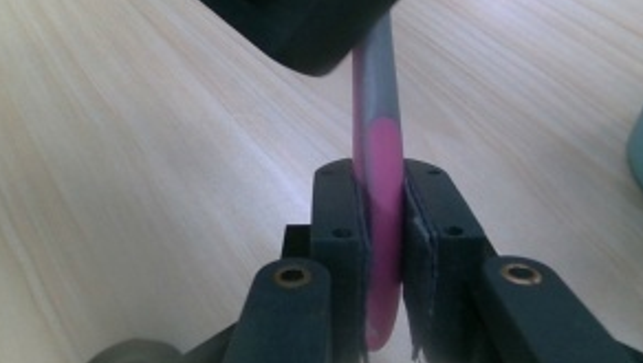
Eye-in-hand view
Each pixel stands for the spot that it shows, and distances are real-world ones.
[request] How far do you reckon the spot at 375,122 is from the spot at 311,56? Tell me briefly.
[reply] I get 1.6 centimeters.
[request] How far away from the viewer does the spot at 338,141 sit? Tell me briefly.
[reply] Looks like 21.4 centimeters.
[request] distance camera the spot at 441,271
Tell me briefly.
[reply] Maybe 7.3 centimeters.
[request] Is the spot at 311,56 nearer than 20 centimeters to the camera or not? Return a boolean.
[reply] True
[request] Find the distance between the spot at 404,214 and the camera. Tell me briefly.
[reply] It's roughly 8.4 centimeters from the lens.
